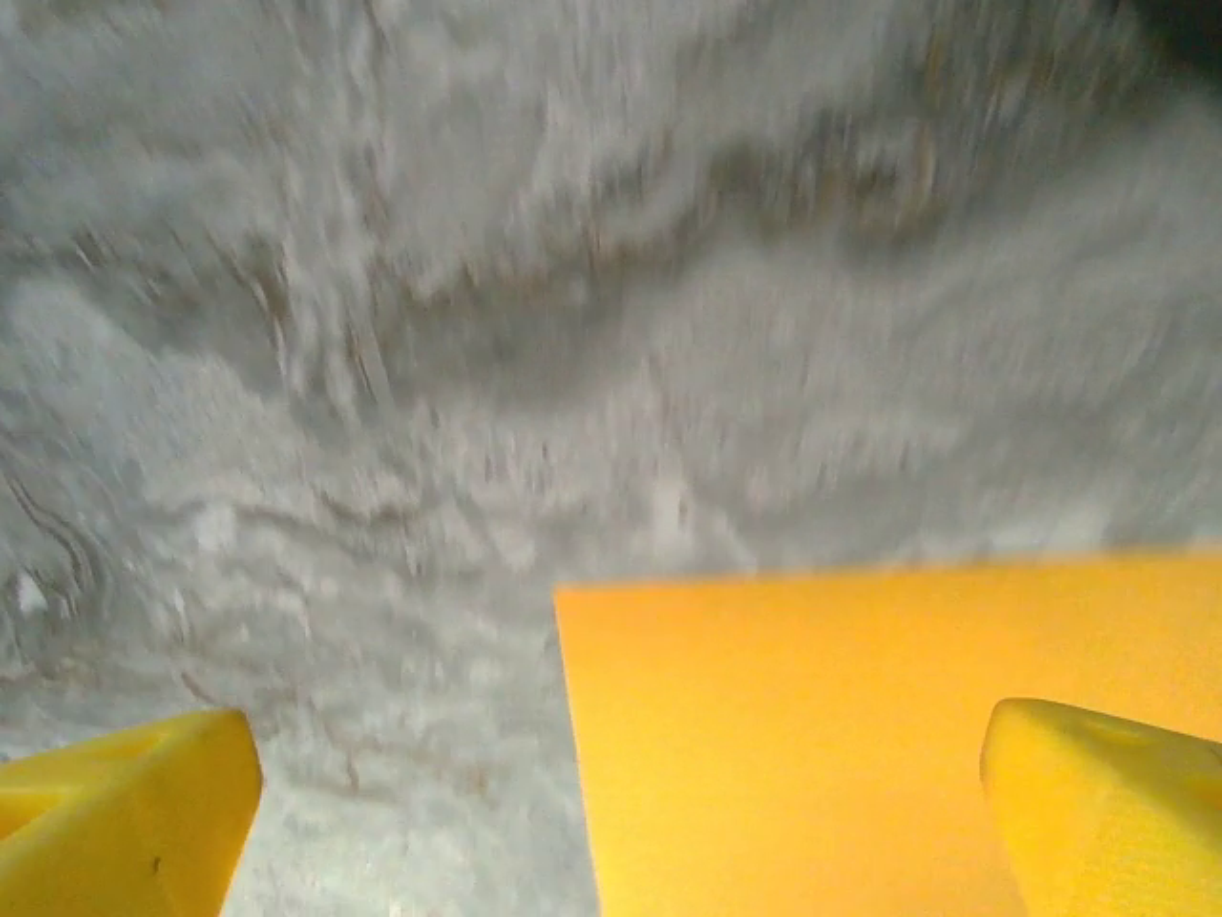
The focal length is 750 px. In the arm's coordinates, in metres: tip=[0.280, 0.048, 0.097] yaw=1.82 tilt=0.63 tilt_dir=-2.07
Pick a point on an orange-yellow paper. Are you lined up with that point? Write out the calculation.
Orange-yellow paper: at (778, 730)
Going straight down, the gripper lands at: (795, 607)
Offset right in the image ≈ -0.005 m
Offset up in the image ≈ -0.030 m
Image right, in the arm's axes = (cos(yaw), sin(yaw)) = (cos(1.82), sin(1.82)) = (-0.247, 0.969)
Image up, in the arm's axes = (-sin(yaw), cos(yaw)) = (-0.969, -0.247)
Move = offset right * image right + offset up * image up = -0.005 * (-0.247, 0.969) + (-0.030) * (-0.969, -0.247) = (0.030, 0.003) m
Target = tip + move = (0.280, 0.048) + (0.030, 0.003) = (0.310, 0.051) m
Distance to move = sqrt(0.030^2 + 0.003^2) = 0.030 m
Lined up (within 0.02 m)? 0.030 >= 0.02, so no
